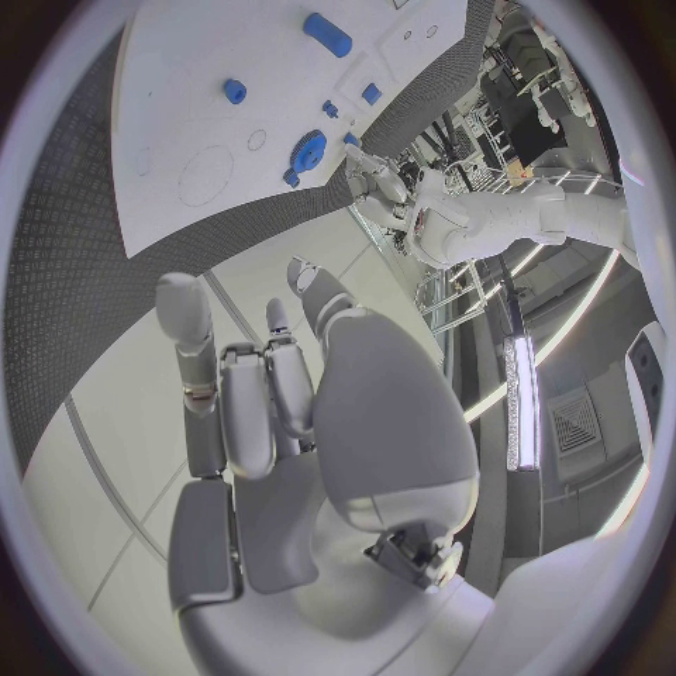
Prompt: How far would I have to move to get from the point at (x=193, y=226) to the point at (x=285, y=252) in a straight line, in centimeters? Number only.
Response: 104.4

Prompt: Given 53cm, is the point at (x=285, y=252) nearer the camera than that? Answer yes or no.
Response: no

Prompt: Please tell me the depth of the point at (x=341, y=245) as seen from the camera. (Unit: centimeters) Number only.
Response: 135.3

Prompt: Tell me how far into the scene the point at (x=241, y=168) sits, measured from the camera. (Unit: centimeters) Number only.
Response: 17.6

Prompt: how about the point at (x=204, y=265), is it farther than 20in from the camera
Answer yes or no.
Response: no

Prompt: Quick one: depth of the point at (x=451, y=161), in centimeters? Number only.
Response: 55.9

